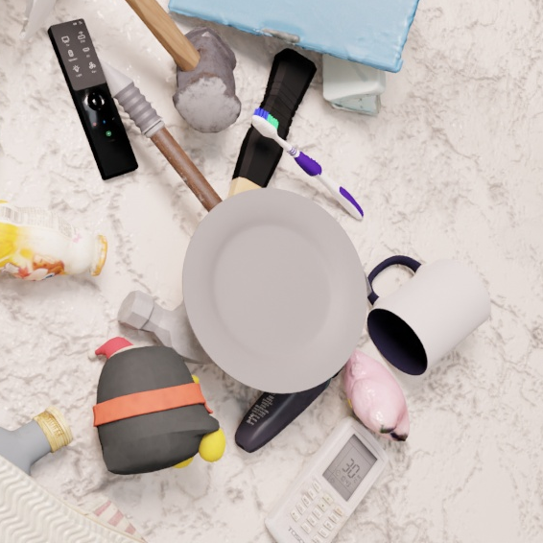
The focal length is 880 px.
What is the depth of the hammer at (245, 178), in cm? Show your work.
Edge pixels: (293, 49), (182, 357)
Physical span across the line of sight ~ 31.3 cm
Span in the image = sqrt((293 - 182)**2 + (357 - 49)**2) = 327 px
Depth = focal length * physical span / span in the image = 880 * 31.3 / 327 = 84.2 cm
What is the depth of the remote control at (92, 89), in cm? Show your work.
Edge pixels: (64, 22), (121, 175)
Physical span across the line of sight ~ 15.1 cm
Span in the image = sqrt((121 - 64)**2 + (175 - 22)**2) = 163 px
Depth = focal length * physical span / span in the image = 880 * 15.1 / 163 = 81.5 cm
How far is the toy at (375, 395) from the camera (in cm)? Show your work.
Edge pixels: (353, 351), (403, 441)
Physical span across the line of sight ~ 9.8 cm
Span in the image = sqrt((403 - 353)**2 + (441 - 351)**2) = 103 px
Depth = focal length * physical span / span in the image = 880 * 9.8 / 103 = 83.7 cm
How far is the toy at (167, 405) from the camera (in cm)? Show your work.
Edge pixels: (122, 337), (122, 474)
Physical span across the line of sight ~ 11.6 cm
Span in the image = 474 - 337 = 137 px
Depth = focal length * physical span / span in the image = 880 * 11.6 / 137 = 74.5 cm
